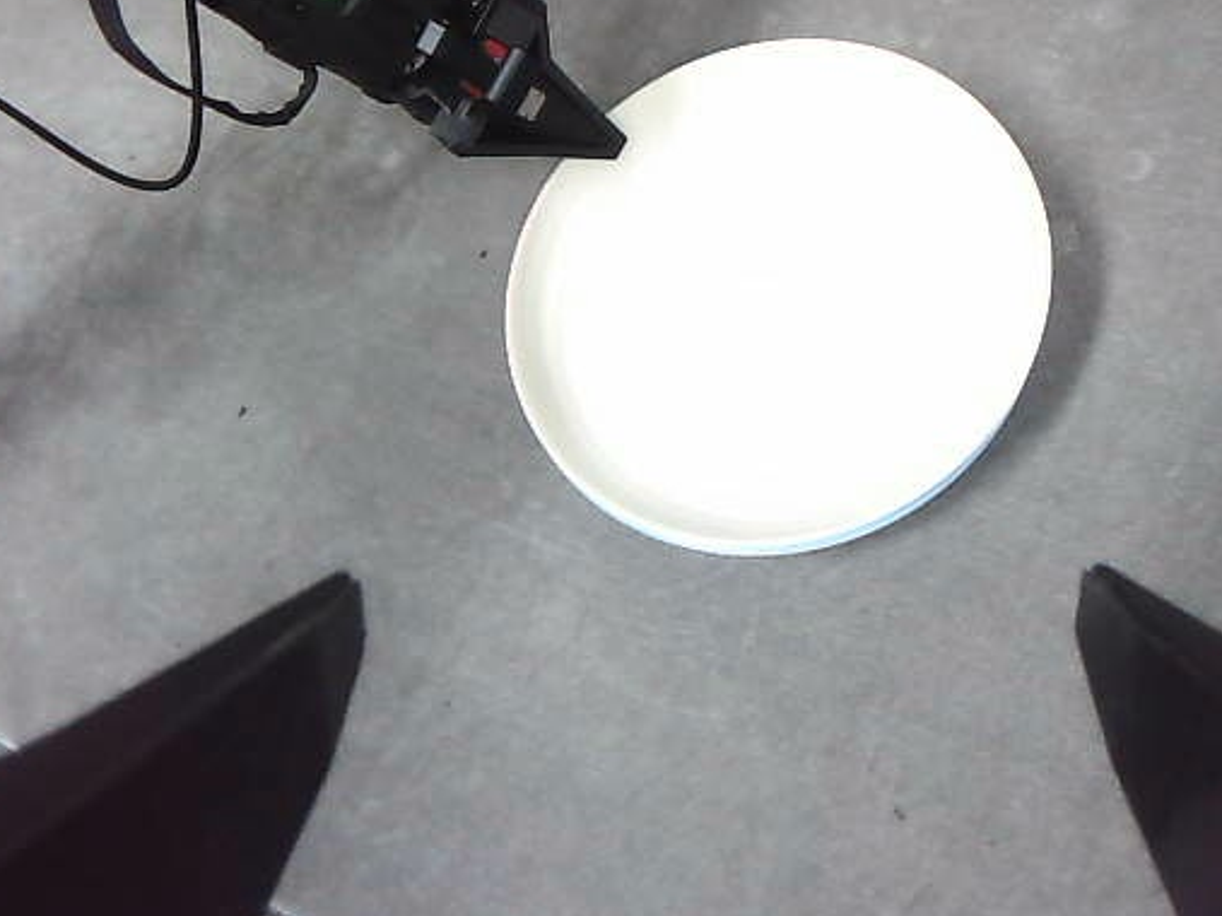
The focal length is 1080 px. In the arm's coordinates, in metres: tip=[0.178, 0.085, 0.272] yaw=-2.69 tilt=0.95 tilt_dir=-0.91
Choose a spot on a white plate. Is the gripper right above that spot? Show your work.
White plate: at (774, 285)
Where the gripper would land: (943, 867)
Gap right in the picture ~ -0.044 m
Gap up in the picture ~ 0.209 m
Picture right, in the arm's axes = (cos(yaw), sin(yaw)) = (cos(-2.69), sin(-2.69)) = (-0.900, -0.436)
Picture up, in the arm's axes = (-sin(yaw), cos(yaw)) = (0.436, -0.900)
Move = gap right * picture right + gap up * picture up = -0.044 * (-0.900, -0.436) + 0.209 * (0.436, -0.900) = (0.131, -0.169) m
New position = tip + move = (0.178, 0.085) + (0.131, -0.169) = (0.309, -0.084) m
Length of the move = sqrt(0.131**2 + (-0.169)**2) = 0.214 m
Lined up (within 0.02 m)? 0.214 >= 0.02, so no
